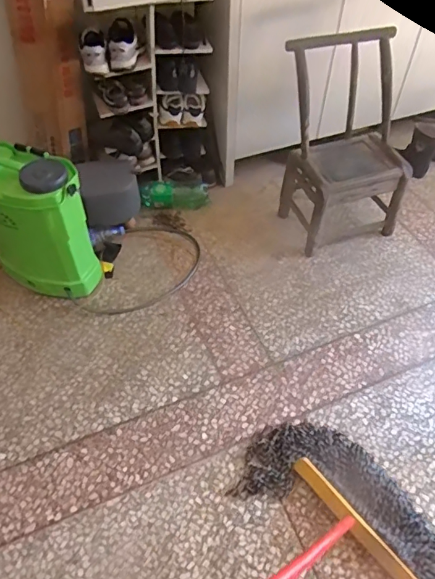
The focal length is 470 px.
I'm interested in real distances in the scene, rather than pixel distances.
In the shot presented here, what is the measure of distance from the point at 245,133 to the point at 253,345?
2.625 ft

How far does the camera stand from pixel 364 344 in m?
1.443

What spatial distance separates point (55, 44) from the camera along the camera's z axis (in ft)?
4.323

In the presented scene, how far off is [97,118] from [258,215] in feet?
2.163

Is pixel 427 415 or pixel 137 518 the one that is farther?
pixel 427 415

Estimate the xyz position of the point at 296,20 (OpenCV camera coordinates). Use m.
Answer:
(0.257, -0.871, 1.508)

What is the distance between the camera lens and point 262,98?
163.8 centimetres

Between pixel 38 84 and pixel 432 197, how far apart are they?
4.860 ft

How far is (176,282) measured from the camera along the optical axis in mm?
1564

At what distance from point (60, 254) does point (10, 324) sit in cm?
28.7

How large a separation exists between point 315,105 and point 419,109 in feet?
1.762

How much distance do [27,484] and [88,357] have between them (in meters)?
0.373

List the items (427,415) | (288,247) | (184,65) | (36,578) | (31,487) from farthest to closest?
(288,247) → (184,65) → (427,415) → (31,487) → (36,578)

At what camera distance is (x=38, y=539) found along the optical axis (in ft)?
3.593

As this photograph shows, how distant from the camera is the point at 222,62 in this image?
1490 mm

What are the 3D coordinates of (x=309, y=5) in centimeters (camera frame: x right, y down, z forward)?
(29.5, -90.8, 148.5)

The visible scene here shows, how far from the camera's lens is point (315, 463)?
3.888 ft

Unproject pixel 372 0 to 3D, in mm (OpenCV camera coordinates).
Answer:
(512, -955, 1539)

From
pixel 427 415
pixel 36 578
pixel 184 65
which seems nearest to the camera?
pixel 36 578

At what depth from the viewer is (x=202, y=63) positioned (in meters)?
1.478

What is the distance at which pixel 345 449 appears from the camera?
1.197 m

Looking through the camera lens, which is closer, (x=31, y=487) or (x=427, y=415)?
(x=31, y=487)

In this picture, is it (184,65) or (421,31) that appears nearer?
(184,65)
